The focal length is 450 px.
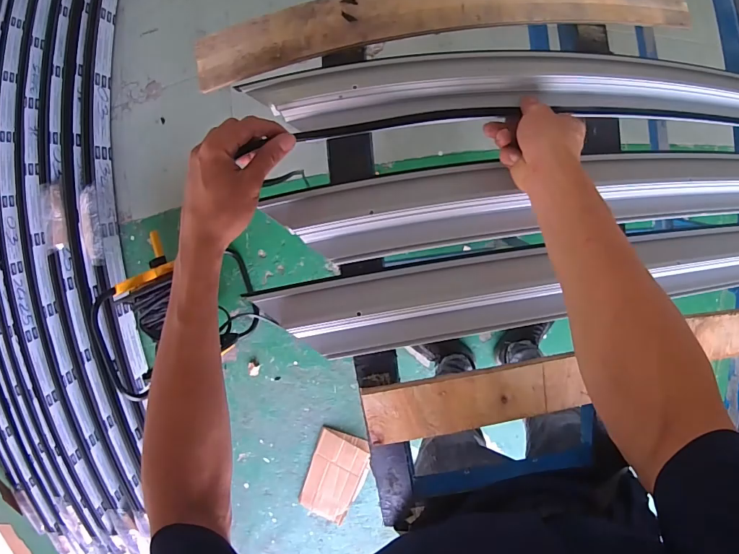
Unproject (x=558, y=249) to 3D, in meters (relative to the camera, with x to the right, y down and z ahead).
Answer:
(0.153, -0.025, 0.342)

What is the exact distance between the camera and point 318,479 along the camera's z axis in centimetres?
139.8

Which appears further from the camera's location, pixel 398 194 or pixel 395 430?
pixel 395 430

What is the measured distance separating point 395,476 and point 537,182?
0.408m

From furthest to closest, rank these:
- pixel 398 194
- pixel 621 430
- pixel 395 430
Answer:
pixel 395 430 > pixel 398 194 > pixel 621 430

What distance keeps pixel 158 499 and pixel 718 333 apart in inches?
27.24

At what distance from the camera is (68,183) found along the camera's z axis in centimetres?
120.0

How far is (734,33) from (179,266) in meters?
0.793

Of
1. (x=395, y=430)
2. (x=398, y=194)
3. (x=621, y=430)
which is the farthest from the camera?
(x=395, y=430)

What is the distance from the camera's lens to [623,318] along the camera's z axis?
277mm

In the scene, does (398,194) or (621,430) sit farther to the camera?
(398,194)

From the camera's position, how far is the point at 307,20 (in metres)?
0.447

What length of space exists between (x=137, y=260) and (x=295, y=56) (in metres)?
1.136

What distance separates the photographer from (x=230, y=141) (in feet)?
1.257

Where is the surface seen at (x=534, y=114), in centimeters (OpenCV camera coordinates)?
(14.7, -15.7, 37.9)

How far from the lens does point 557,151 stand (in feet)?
1.130

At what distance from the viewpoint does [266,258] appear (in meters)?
1.331

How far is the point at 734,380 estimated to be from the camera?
21.17 inches

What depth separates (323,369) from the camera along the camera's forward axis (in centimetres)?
138.1

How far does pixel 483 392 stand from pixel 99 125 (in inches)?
55.51

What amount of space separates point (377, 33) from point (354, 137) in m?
0.123

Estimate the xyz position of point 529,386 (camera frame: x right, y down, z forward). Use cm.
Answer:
(19.1, 13.3, 50.1)
